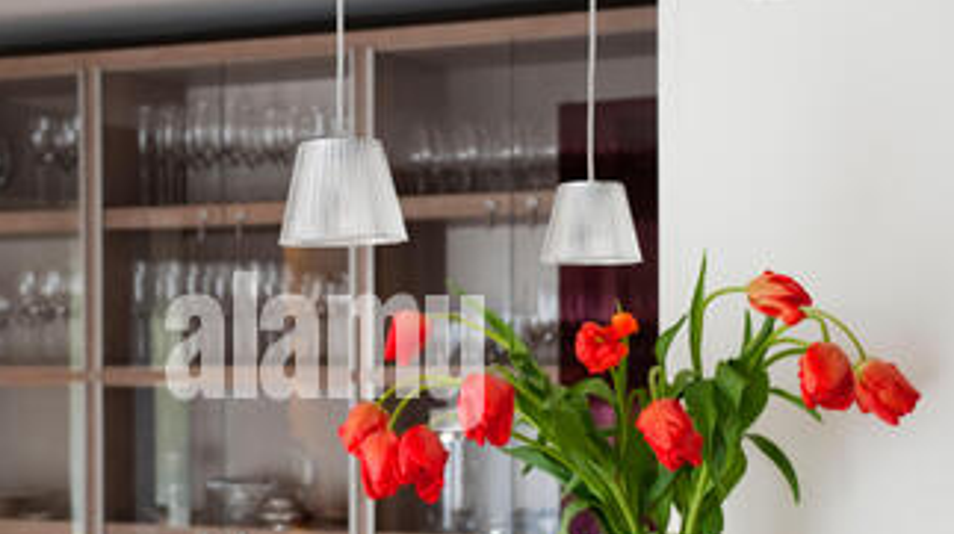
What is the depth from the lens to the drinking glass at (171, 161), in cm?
460.5
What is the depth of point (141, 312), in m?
4.652
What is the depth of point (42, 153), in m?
4.695
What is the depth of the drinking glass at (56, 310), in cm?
471.9
